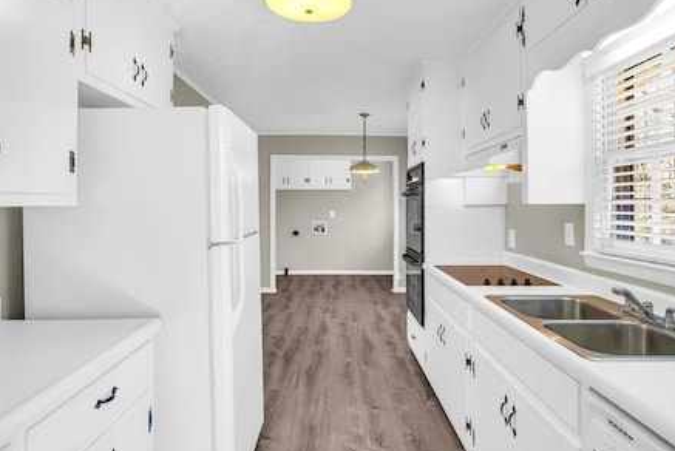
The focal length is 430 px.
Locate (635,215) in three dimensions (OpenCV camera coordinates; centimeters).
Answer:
(127, -5, 181)

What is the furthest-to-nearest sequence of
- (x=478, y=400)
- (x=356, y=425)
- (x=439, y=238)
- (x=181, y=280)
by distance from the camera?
(x=439, y=238) > (x=356, y=425) > (x=478, y=400) > (x=181, y=280)

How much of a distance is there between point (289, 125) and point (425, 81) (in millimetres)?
3240

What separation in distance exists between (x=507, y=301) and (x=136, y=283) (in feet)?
5.22

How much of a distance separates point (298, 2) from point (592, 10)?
3.70ft

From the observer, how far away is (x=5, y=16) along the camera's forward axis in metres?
1.26

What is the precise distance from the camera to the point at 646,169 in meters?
1.81

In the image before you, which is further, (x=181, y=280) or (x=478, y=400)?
(x=478, y=400)

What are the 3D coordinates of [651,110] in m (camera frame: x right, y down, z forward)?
(1.30, -0.48, 1.73)

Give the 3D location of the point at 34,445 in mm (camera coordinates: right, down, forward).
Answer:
(-698, 503, 1048)

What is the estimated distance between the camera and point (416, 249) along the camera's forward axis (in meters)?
3.54

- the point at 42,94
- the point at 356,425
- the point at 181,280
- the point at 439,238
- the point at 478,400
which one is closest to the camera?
the point at 42,94

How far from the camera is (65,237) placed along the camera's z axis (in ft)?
5.65

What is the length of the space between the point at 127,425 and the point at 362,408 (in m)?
1.73

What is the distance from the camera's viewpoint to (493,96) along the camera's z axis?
2.45 meters

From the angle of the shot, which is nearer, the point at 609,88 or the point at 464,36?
the point at 609,88

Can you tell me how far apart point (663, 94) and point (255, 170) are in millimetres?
1907

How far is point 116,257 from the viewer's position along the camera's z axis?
1.72 m

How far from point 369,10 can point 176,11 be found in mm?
1091

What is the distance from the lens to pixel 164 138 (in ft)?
5.56

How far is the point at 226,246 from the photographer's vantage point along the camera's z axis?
5.84 ft

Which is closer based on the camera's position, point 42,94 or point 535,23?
point 42,94

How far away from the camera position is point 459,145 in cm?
320
